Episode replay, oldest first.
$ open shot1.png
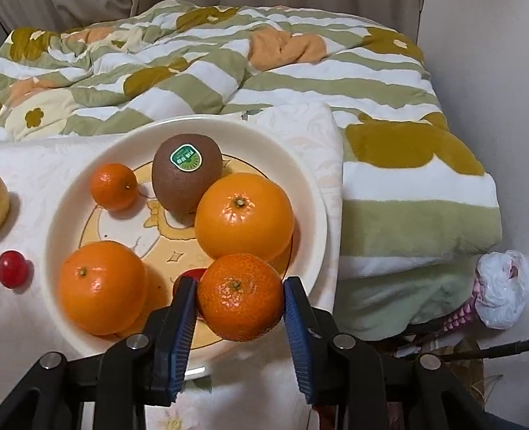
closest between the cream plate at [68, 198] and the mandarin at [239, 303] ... mandarin
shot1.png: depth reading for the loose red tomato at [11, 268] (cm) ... 17
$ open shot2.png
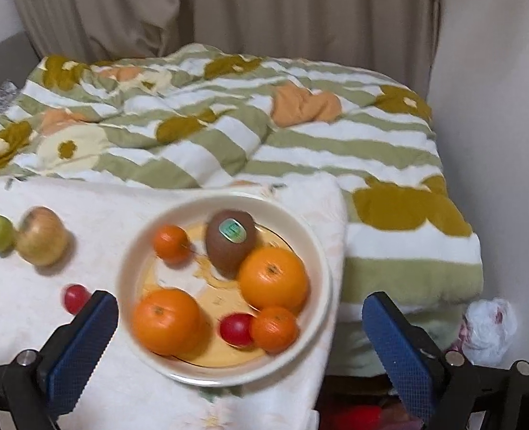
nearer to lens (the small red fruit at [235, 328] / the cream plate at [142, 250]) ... small red fruit
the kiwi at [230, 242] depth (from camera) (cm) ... 26
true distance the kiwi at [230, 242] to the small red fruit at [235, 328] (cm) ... 8
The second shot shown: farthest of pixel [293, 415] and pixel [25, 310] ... pixel [25, 310]
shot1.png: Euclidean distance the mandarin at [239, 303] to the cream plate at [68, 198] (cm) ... 18
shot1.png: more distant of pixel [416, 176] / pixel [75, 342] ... pixel [416, 176]
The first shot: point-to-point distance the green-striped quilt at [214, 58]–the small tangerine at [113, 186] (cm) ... 54
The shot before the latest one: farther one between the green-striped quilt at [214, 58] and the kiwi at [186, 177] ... green-striped quilt
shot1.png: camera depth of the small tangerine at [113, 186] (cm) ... 19
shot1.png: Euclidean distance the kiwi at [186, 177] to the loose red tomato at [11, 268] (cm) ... 17
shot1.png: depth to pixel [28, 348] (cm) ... 16
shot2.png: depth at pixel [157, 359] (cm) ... 20
